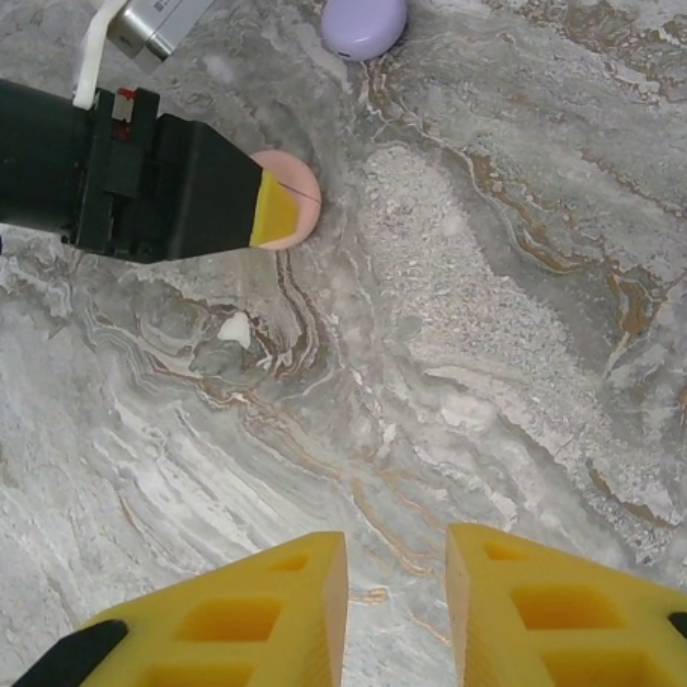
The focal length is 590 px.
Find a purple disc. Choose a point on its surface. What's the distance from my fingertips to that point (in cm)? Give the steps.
Where the fingertips would meet: at (395, 554), depth ~ 9.3 cm
Purple disc: at (364, 14), depth ~ 32.3 cm
Forward = object depth - fingertip depth = 32.3 - 9.3 = 23.0 cm
Right of the fingertips ~ -1.4 cm
Down from the fingertips ~ -21.0 cm
Total distance = sqrt(forward**2 + right**2 + down**2) = sqrt(23.0**2 + (-1.4)**2 + (-21.0)**2) = 31.2 cm
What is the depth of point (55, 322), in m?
0.364
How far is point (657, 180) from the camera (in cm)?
26.4
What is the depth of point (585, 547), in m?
0.235
